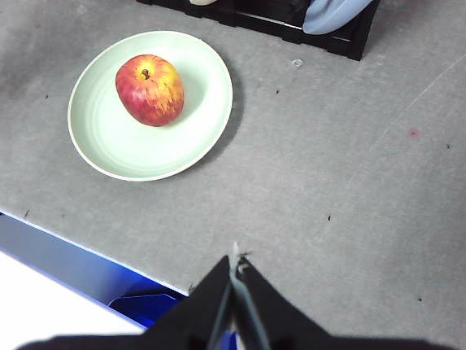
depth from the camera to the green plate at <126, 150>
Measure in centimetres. 43.9 cm
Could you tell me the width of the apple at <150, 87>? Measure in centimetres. 6.8 cm
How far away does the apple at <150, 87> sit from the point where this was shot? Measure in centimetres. 38.4 cm
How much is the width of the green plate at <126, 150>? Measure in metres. 0.199 m
